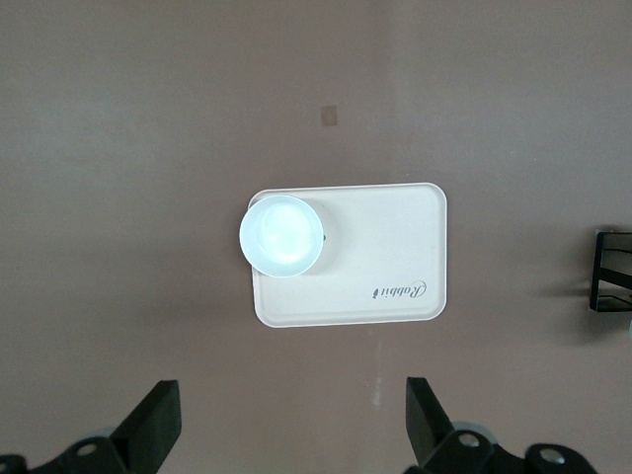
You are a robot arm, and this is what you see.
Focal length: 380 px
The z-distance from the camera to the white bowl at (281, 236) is 58.0 cm.
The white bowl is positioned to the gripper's left.
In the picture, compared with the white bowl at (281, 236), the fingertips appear lower.
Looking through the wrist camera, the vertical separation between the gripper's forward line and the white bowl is 3.3 cm up.
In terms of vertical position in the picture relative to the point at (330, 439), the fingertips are further up.
